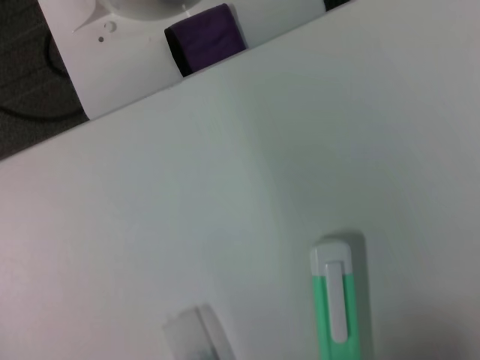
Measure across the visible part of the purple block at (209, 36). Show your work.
True span ≈ 11.1 cm
Edges: (172, 53), (237, 25)
Span in pixels = sqrt((237 - 172)^2 + (53 - 25)^2) = 71 px
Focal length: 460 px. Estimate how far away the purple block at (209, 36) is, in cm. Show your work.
Depth = focal length * true span / span in pixels = 460 * 11.1 / 71 = 71.9 cm
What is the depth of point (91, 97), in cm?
76.4
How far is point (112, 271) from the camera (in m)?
0.20
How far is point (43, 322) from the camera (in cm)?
20.4
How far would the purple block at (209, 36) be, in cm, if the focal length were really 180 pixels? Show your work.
Depth = focal length * true span / span in pixels = 180 * 11.1 / 71 = 28.1 cm
